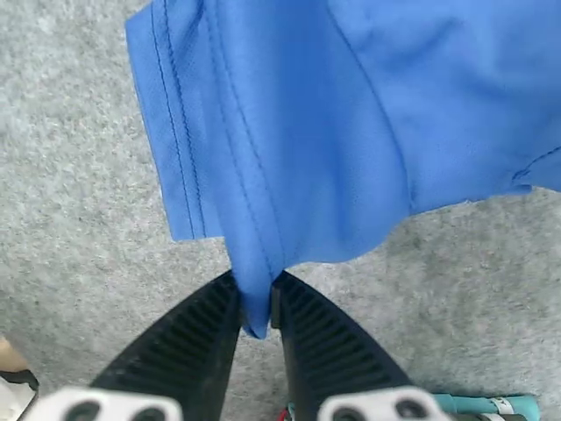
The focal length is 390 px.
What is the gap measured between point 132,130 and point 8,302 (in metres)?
0.133

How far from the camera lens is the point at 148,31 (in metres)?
0.167

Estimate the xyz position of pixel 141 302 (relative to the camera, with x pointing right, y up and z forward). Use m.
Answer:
(-0.085, -0.053, 0.229)

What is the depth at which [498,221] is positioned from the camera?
0.210m

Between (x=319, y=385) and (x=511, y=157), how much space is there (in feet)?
0.481

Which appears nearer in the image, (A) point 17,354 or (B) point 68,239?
(B) point 68,239

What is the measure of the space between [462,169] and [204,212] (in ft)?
0.417

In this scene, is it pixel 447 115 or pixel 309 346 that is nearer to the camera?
pixel 309 346

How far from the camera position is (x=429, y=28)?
160mm

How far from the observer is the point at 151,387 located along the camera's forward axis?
80mm

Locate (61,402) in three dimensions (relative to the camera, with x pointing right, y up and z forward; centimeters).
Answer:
(-4.0, -3.4, 7.0)

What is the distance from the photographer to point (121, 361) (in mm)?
85

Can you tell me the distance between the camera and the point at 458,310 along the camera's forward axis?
9.22 inches

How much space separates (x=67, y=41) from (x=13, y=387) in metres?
0.217

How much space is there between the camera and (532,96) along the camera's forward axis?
0.551 ft

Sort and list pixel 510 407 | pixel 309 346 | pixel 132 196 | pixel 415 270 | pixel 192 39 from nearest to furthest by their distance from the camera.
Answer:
pixel 309 346 < pixel 192 39 < pixel 132 196 < pixel 415 270 < pixel 510 407

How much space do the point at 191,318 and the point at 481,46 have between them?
15.2 cm

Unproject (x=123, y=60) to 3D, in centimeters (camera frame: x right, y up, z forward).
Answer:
(-7.3, 6.6, 17.4)

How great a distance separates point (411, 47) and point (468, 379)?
0.212 m

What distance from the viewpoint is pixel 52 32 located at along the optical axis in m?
0.168

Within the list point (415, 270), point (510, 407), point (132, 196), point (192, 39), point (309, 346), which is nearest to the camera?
point (309, 346)

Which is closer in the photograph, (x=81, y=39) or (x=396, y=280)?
(x=81, y=39)

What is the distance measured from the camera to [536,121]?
0.172 m
